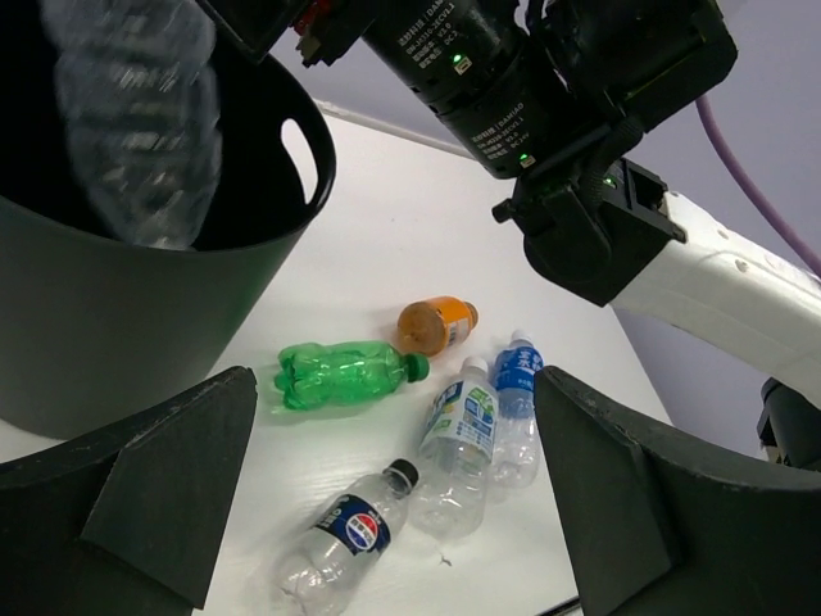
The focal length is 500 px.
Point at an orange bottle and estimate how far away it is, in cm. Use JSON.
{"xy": [438, 324], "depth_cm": 53.8}
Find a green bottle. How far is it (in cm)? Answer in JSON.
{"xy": [352, 372], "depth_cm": 46.6}
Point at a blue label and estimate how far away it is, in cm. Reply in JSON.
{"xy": [352, 520], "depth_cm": 39.1}
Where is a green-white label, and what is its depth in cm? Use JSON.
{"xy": [466, 410], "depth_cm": 50.2}
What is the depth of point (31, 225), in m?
0.19
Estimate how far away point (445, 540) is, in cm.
48.4
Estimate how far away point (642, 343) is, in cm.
92.9
